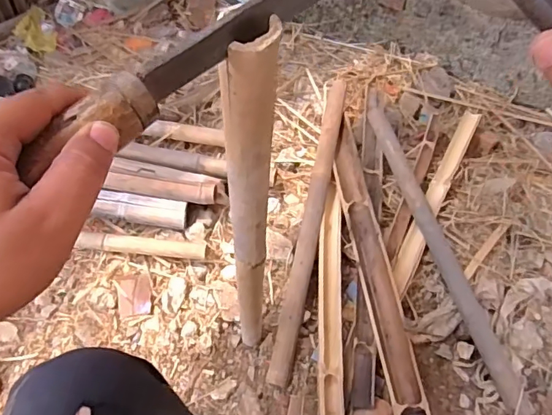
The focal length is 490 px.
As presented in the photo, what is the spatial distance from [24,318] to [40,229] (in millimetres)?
832

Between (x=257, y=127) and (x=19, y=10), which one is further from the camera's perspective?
(x=19, y=10)

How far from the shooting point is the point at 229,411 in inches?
32.89

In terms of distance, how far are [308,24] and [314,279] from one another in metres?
0.930

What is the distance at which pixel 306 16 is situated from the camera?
60.51 inches

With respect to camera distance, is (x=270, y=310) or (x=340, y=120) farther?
(x=340, y=120)

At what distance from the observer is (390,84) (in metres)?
1.392

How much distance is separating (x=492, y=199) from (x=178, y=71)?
1.013 m

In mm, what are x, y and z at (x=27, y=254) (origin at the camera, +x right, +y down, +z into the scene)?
(-103, 19, 203)

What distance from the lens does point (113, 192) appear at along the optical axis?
3.301 ft

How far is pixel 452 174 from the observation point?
3.731ft

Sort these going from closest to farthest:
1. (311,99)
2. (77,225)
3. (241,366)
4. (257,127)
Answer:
1. (77,225)
2. (257,127)
3. (241,366)
4. (311,99)

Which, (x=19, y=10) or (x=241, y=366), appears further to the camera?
(x=19, y=10)

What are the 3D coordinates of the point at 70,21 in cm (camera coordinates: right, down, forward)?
(-63.5, -57.5, 151.7)

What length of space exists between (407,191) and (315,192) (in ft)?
0.679

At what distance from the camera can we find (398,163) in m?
1.112

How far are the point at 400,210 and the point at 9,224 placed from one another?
37.20 inches

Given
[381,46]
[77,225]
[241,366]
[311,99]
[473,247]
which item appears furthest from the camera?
[381,46]

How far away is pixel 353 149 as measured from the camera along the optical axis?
1.091 m

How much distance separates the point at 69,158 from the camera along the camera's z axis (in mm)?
219

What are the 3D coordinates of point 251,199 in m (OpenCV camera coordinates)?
(-0.023, -0.008, 0.450)

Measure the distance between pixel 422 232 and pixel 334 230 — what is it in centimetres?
19.3

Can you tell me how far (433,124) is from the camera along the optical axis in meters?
1.224
